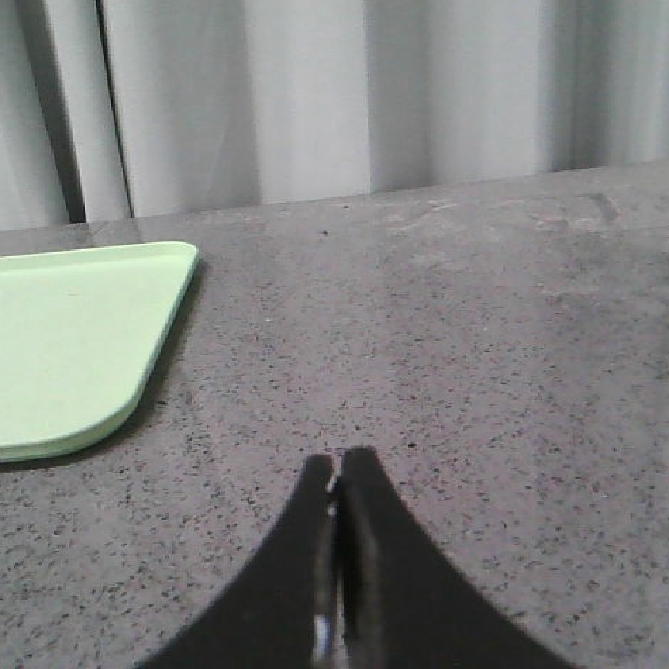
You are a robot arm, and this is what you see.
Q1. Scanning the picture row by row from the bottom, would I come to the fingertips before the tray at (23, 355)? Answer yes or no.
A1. Yes

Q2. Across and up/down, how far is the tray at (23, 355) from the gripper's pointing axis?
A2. Left by 180 millimetres / down by 87 millimetres

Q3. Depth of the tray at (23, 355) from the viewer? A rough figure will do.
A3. 390 millimetres

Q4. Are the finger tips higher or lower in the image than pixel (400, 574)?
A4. Higher

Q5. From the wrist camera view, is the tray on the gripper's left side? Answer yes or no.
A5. Yes

